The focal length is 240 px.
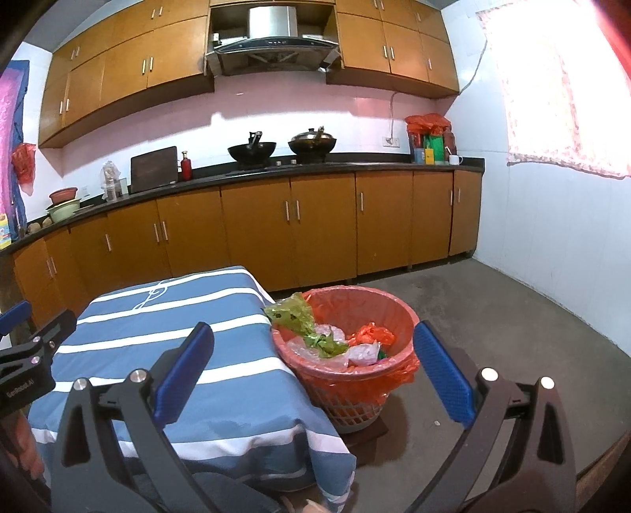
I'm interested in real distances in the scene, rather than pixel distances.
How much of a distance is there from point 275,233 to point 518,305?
1.562m

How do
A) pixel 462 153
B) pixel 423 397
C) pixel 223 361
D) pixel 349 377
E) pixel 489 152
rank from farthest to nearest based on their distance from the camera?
pixel 462 153, pixel 489 152, pixel 423 397, pixel 223 361, pixel 349 377

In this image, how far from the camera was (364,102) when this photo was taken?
1696mm

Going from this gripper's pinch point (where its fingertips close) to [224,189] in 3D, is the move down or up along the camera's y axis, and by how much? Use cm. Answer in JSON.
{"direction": "up", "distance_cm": 39.4}

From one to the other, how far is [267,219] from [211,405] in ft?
3.651

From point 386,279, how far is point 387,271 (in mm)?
117

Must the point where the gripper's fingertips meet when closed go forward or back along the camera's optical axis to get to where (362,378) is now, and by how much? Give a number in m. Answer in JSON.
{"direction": "forward", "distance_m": 0.182}

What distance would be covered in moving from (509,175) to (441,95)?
0.989m

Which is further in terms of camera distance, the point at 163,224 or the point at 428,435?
the point at 163,224

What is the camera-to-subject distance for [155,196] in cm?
108.5

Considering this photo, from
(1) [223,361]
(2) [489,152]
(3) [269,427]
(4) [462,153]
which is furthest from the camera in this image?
(4) [462,153]

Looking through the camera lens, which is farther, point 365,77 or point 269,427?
point 365,77

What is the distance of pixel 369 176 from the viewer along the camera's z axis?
1343 mm

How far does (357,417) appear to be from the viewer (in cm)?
40.4

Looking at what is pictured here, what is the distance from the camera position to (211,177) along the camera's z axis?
1.237m

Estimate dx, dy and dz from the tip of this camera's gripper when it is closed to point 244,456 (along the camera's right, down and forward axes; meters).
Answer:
(-0.089, 0.216, 0.090)

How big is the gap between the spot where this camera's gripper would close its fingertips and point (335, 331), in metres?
0.387

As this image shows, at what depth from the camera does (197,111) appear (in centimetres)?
142.8

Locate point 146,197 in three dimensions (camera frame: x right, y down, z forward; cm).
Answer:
(-92.0, -32.6, 107.2)

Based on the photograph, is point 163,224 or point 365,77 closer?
point 163,224

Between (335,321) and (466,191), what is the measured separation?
1.608 m

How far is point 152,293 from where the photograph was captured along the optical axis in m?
0.576

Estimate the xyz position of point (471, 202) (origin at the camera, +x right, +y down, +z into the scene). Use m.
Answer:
(1.230, -0.432, 1.579)

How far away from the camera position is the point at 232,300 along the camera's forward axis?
527mm

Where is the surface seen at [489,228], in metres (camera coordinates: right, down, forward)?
(1.411, -0.233, 1.569)

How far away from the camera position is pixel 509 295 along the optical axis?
120.2cm
